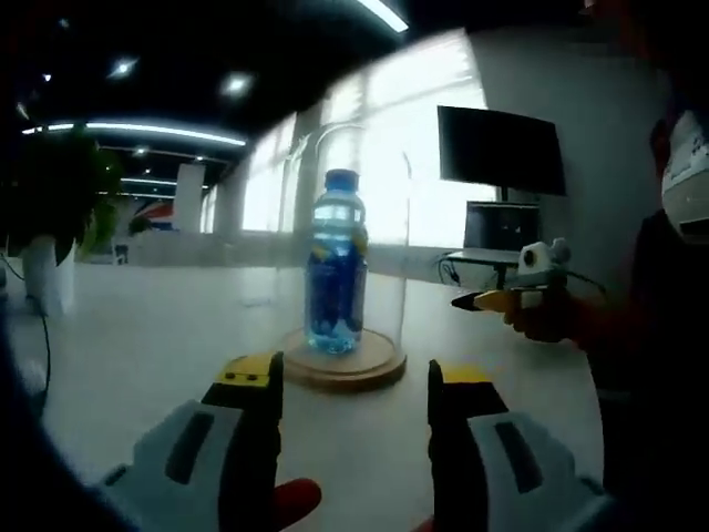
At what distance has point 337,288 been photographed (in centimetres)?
24.7

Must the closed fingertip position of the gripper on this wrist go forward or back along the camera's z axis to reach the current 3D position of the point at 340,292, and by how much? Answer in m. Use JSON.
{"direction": "forward", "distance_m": 0.124}

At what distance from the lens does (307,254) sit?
0.26m

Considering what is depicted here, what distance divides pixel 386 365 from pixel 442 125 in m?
1.05

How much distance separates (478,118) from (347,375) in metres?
1.14

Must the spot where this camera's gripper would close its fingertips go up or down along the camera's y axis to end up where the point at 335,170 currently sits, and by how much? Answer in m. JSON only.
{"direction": "up", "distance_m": 0.152}

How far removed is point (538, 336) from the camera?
24.9 cm

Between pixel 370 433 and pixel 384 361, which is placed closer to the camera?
pixel 370 433

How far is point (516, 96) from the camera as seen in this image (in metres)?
0.92

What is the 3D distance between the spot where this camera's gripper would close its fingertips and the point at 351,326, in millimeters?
136

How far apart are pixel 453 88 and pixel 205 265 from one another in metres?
1.90

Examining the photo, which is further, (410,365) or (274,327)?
(274,327)

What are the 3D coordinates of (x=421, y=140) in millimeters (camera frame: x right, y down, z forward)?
(429, -825, 1452)

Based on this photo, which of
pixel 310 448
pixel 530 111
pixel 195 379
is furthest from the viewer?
pixel 530 111

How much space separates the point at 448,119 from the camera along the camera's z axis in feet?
2.94

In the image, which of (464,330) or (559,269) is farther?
(464,330)

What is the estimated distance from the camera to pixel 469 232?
1.03 meters

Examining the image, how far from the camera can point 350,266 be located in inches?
9.81

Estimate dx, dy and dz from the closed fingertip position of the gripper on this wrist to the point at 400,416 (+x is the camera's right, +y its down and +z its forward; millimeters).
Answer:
(38, 86, 44)

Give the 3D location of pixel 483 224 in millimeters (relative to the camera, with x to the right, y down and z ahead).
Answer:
(580, -160, 986)

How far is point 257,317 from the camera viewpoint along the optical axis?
0.40m

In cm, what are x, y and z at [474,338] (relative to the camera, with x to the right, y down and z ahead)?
(19.9, 13.9, 35.5)

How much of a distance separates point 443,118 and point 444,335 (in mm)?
976

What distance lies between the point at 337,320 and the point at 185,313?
1.068 ft

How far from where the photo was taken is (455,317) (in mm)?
488

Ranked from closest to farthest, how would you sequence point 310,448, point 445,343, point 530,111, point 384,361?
point 310,448 < point 384,361 < point 445,343 < point 530,111

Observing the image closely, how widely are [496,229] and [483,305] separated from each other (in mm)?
876
